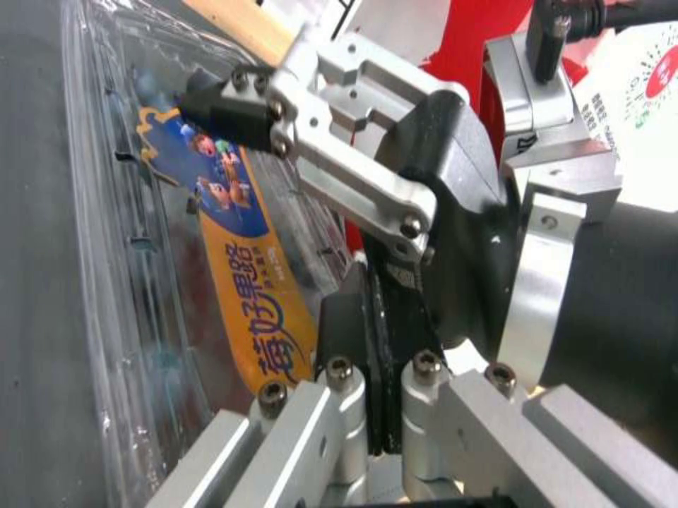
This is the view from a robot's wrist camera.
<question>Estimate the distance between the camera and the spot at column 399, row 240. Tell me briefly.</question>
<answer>Around 3.7 in.</answer>
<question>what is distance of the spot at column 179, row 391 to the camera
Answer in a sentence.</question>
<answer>Its depth is about 4.9 in.</answer>
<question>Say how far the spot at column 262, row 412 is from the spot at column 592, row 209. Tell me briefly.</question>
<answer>Around 3.9 in, point to point.</answer>
